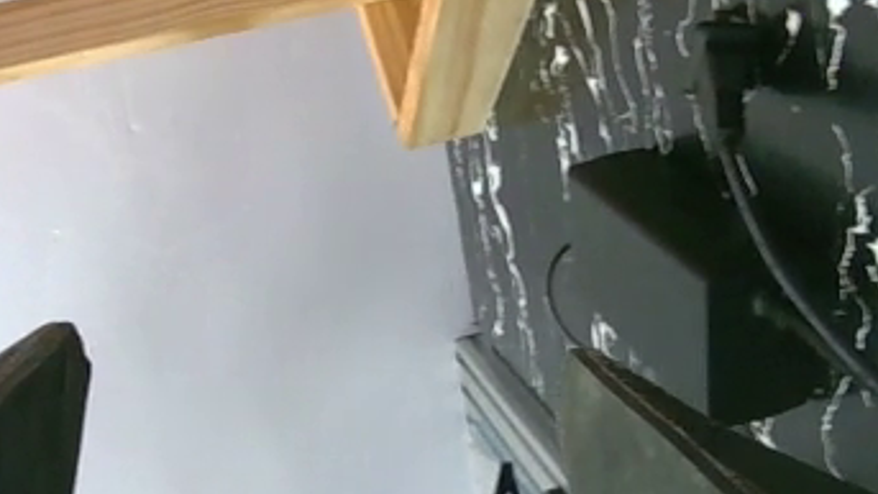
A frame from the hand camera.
If the robot grabbed at the view's centre and missed the chunky black adapter block located at (677, 280), on which side of the chunky black adapter block located at (677, 280) did that attempt land, left or right?
Answer:
Left
Which word, left or right, makes 'the chunky black adapter block located at (677, 280) is not to the ___ of the gripper' true from the camera's view?
Answer:
Left
